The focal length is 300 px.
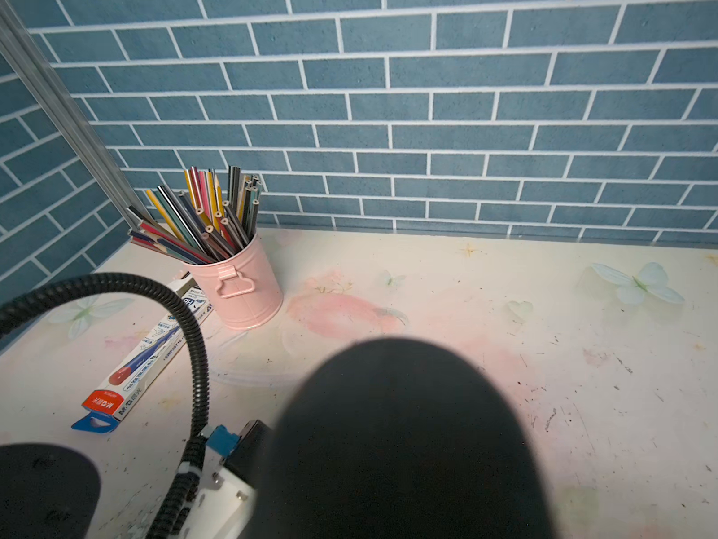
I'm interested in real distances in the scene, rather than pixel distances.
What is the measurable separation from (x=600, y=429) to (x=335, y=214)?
20.20 inches

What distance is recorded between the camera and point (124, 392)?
0.385m

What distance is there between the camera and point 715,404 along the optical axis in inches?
11.40

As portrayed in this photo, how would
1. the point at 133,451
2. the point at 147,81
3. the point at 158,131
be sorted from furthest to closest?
1. the point at 158,131
2. the point at 147,81
3. the point at 133,451

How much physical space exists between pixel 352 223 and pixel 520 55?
1.210ft

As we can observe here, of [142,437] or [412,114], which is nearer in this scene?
[142,437]

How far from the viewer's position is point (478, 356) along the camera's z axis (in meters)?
0.370

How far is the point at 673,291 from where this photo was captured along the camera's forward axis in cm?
39.7

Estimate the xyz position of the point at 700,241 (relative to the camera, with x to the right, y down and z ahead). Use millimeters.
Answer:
(601, -46, 475)

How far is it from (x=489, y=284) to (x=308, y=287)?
0.287 metres

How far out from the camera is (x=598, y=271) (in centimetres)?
44.2

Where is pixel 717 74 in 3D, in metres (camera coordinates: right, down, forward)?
(0.450, -0.229, 0.343)

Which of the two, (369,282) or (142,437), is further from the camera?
(369,282)

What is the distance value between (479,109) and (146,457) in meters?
0.580

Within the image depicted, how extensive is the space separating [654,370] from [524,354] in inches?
5.87

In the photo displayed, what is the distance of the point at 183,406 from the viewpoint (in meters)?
0.380

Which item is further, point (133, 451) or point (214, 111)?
point (214, 111)

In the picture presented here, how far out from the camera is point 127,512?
0.307 meters

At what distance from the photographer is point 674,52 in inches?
13.46

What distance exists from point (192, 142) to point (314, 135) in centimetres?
23.7

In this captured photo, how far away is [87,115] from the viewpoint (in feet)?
1.980

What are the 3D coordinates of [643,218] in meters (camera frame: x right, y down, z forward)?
(0.490, -0.083, 0.475)

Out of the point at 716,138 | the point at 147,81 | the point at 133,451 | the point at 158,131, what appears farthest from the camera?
the point at 158,131
